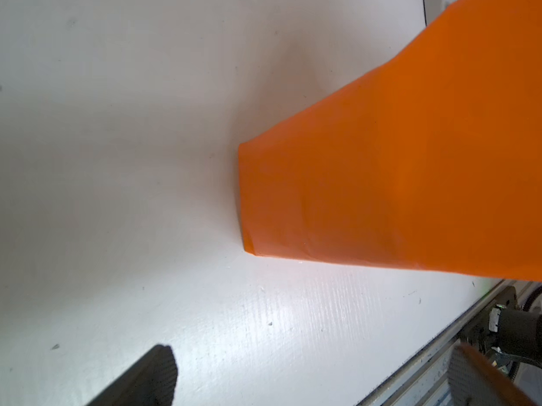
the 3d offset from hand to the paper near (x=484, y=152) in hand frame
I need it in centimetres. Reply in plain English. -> Move 5.4 centimeters to the right, 5.9 centimeters up and 2.4 centimeters forward.
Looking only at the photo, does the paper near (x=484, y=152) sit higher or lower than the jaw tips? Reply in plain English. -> In the photo, the paper near (x=484, y=152) appears higher than the jaw tips.
